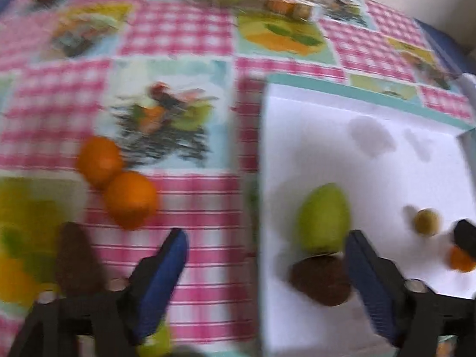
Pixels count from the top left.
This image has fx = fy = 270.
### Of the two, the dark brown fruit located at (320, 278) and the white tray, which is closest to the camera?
the dark brown fruit

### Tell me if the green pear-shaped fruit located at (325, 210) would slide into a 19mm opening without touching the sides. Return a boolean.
false

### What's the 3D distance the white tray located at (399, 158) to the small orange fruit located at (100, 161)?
approximately 263mm

